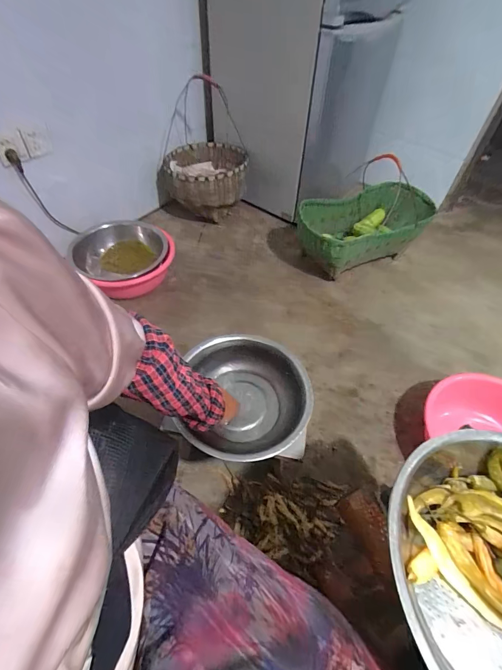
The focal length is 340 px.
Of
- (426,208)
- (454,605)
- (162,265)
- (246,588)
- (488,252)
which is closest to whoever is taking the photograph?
(246,588)

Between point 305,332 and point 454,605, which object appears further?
point 305,332

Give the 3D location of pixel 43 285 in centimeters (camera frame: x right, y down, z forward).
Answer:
(-13.1, -3.1, 21.2)

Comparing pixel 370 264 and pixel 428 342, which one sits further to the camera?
pixel 370 264

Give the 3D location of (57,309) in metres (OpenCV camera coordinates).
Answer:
(-0.132, -0.017, 0.230)

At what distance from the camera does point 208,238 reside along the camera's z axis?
1.44 m

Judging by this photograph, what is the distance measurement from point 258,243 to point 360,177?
660 millimetres

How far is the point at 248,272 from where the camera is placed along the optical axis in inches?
53.86

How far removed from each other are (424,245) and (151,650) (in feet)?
5.40

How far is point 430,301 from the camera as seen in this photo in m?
1.32

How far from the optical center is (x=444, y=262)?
4.849 feet

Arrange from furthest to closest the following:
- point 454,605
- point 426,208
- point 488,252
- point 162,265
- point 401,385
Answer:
point 488,252
point 426,208
point 162,265
point 401,385
point 454,605

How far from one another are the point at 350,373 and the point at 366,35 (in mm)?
1332

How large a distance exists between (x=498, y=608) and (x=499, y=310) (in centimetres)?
122.4

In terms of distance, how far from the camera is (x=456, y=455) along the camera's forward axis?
1.630 ft

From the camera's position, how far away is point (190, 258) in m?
1.35

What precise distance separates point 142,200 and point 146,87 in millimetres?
500

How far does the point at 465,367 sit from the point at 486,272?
61.5 cm

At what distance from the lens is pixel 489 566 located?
42.8cm

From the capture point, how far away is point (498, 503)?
1.509ft

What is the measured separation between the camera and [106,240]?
3.848 feet

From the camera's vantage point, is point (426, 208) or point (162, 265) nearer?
point (162, 265)

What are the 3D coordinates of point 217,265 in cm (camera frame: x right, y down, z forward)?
(-13.7, -28.2, 136.4)
